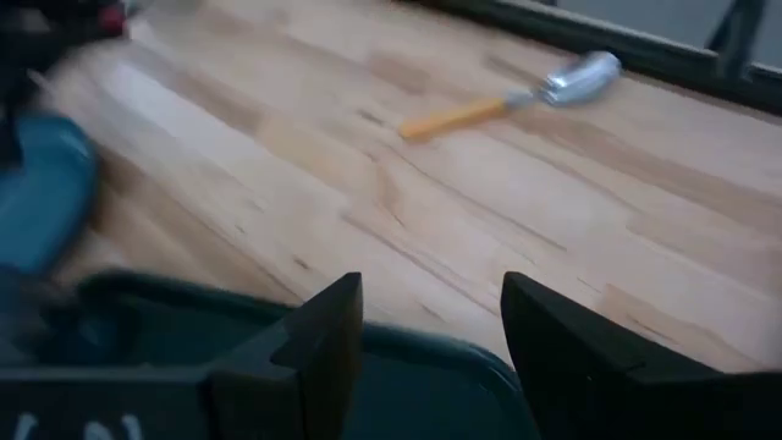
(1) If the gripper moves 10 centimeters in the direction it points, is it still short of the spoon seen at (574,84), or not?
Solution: Yes.
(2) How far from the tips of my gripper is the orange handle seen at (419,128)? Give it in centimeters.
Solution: Roughly 28 centimeters.
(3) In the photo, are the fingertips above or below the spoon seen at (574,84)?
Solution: Below.
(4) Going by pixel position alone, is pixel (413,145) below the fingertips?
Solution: No.
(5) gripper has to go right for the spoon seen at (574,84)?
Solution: Yes.
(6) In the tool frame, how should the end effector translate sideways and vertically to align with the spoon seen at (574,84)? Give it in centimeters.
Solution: 14 centimeters to the right, then 5 centimeters up.
